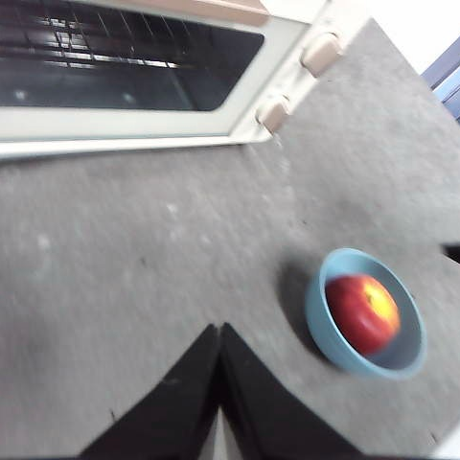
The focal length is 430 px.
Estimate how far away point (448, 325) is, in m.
0.554
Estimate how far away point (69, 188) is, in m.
0.380
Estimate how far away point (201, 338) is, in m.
0.110
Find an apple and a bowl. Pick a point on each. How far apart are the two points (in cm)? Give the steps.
Apple: pixel (362, 307), depth ≈ 40.1 cm
Bowl: pixel (401, 358), depth ≈ 40.5 cm
Gap across the image ≈ 6.1 cm
Depth gap = 40.5 − 40.1 = 0.4 cm
Total distance = √(gap across the image² + depth gap²) = √(6.1² + 0.4²) = 6.1 cm
